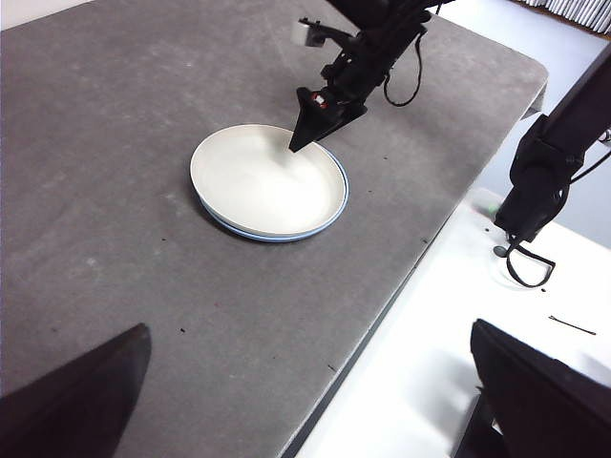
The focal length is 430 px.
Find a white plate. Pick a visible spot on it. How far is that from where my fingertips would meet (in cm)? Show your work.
Where the fingertips would meet: at (316, 333), depth ≈ 12.3 cm
White plate: at (270, 191), depth ≈ 58.3 cm
Ahead = object depth − fingertip depth = 58.3 − 12.3 = 46.0 cm
Right of the fingertips ≈ -5.8 cm
Down from the fingertips ≈ -8.1 cm
Straight-line distance = √(ahead² + right² + down²) = √(46.0² + (-5.8)² + (-8.1)²) = 47.1 cm
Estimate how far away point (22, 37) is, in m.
0.732
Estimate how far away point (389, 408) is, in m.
0.431
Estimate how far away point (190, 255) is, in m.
0.510
